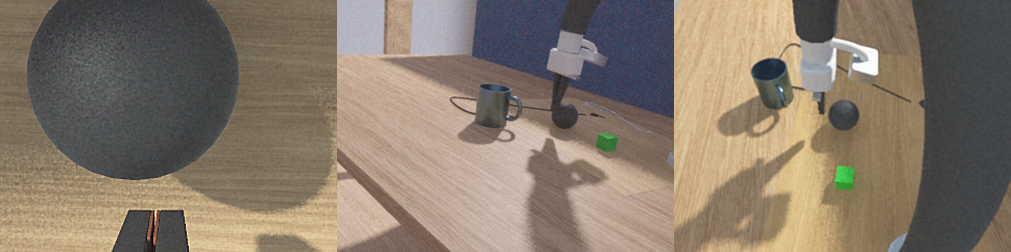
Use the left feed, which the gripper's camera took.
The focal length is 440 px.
more distant of pixel (79, 225) / the ball at (133, 75):
pixel (79, 225)
closer: pixel (261, 25) or pixel (105, 92):
pixel (105, 92)
pixel (332, 114) camera distance:
0.177 m
estimated 3D distance, the ball at (133, 75) to pixel (105, 92):
0.008 m
Euclidean distance pixel (79, 225) to pixel (332, 114):
0.120 m
